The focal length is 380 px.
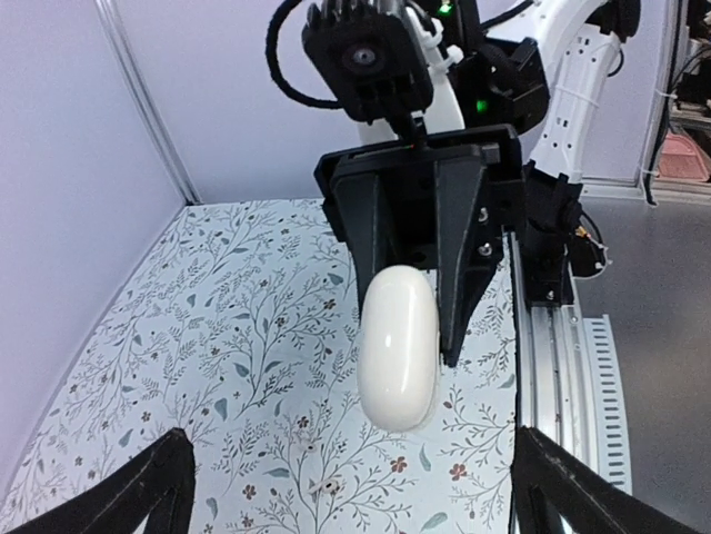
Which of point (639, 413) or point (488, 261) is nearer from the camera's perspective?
point (488, 261)

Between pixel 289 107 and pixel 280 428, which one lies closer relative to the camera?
pixel 280 428

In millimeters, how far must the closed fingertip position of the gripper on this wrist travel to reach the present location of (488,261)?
111

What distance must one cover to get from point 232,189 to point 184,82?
278mm

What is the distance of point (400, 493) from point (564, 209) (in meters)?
0.371

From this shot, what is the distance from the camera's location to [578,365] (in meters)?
0.386

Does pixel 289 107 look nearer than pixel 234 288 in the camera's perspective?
No

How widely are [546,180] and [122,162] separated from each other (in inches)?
30.70

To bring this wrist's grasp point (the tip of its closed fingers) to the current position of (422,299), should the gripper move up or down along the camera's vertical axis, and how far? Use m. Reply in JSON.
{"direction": "up", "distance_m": 0.040}

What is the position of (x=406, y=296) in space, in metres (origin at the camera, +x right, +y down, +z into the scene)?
(0.016, 0.010, 0.111)

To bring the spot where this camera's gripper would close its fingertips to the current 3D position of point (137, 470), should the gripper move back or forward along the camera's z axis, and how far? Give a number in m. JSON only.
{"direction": "back", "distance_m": 0.026}

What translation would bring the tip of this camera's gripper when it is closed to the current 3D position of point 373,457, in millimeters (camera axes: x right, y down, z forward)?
(23, 157, 275)

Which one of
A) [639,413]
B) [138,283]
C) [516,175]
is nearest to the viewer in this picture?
[516,175]

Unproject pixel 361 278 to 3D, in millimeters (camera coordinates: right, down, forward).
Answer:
(4, 6, 143)

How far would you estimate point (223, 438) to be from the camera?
0.412 meters

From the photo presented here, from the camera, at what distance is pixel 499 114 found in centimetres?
23.7

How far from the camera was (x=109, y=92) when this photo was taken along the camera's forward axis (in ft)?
2.043

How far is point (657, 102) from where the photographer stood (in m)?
0.466

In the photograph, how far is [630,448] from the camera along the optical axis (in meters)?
0.298

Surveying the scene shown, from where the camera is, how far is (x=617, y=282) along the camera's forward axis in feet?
1.490

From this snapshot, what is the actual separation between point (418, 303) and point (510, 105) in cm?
19.2

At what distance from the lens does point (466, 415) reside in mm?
382

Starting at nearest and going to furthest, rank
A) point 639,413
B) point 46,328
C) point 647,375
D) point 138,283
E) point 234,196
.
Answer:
point 639,413, point 647,375, point 46,328, point 138,283, point 234,196

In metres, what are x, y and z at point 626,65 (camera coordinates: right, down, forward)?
(0.455, -0.327, 0.458)

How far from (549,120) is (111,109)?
0.791 metres

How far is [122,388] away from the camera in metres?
0.489

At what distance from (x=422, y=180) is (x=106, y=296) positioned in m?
0.720
